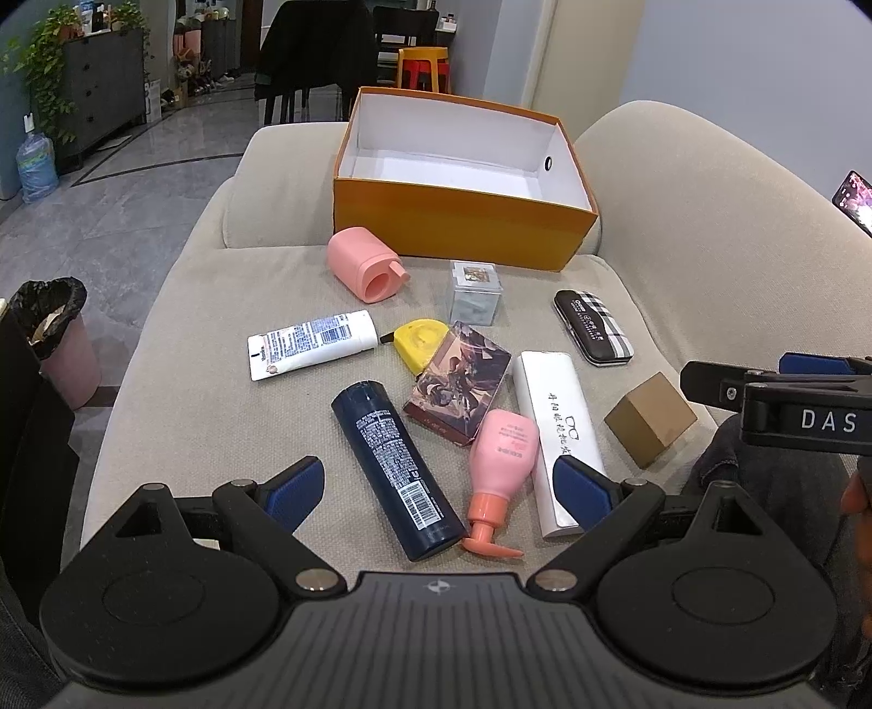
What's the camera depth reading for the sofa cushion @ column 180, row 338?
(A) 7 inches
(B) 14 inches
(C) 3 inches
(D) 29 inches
B
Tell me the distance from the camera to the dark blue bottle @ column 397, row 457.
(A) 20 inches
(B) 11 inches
B
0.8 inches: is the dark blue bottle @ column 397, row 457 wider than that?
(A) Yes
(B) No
A
